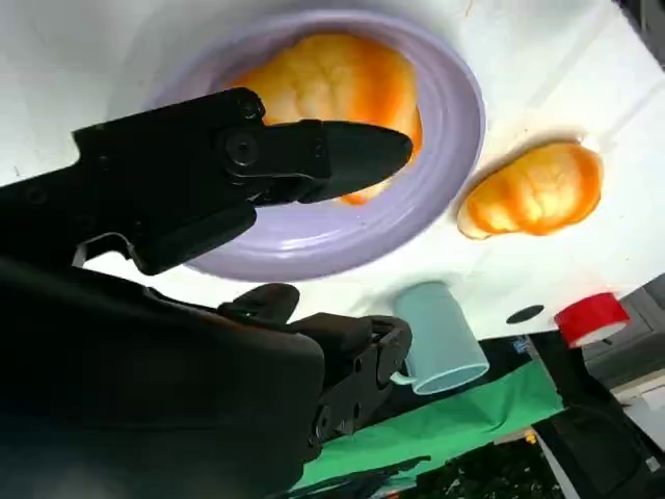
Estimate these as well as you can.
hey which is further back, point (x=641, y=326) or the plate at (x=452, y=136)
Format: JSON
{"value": "point (x=641, y=326)"}
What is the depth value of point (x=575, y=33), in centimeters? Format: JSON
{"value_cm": 21.6}
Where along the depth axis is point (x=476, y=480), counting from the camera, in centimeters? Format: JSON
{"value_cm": 329.2}
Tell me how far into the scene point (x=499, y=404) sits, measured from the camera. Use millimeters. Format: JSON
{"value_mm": 879}
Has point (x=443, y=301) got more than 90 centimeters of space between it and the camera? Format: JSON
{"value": false}
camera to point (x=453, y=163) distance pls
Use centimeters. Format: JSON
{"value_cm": 25.3}
